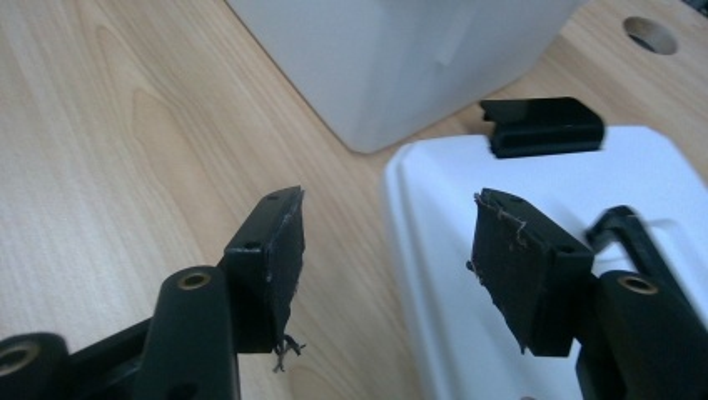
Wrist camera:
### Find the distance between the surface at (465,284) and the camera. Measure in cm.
15.3 centimetres

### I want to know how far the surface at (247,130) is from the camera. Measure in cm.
20.4 centimetres

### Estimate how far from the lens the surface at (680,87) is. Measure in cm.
28.8 centimetres

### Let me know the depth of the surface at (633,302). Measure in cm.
6.0 centimetres

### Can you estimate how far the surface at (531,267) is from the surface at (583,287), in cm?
0.9 centimetres

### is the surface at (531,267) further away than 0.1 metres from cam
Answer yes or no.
no

